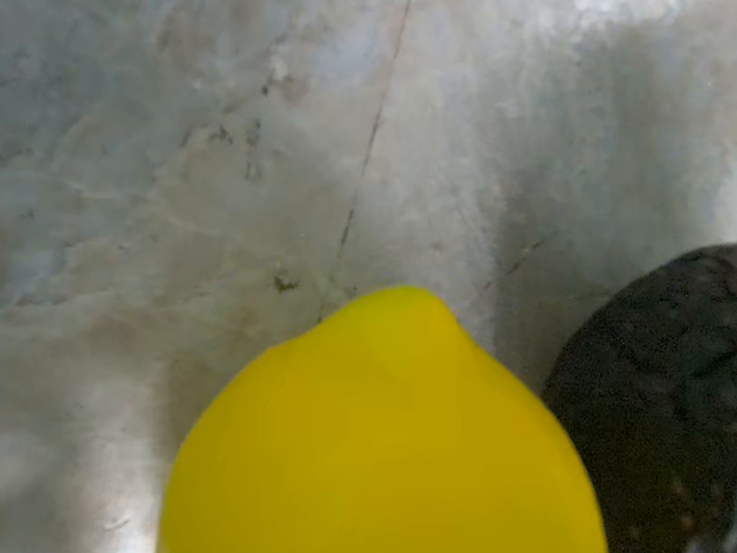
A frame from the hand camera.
Is point (700, 227) nearer the camera than point (141, 519) is? (Y/N)
=> N
Give an estimate of the distance between point (697, 447) and point (519, 63). Answer in a sentence.
=> Taking depth into account, point (697, 447) and point (519, 63) are 6.8 centimetres apart.
When you look at this photo, can you tell me which of the two, point (519, 63) or point (174, 10), is positioned farther away from the camera that took it? Answer in a sentence.
=> Between point (519, 63) and point (174, 10), the one lying at greater depth is point (519, 63).
Find the distance between point (174, 10) and point (141, 519). Answer in a sentence.
=> The distance of point (174, 10) from point (141, 519) is about 8.2 centimetres.
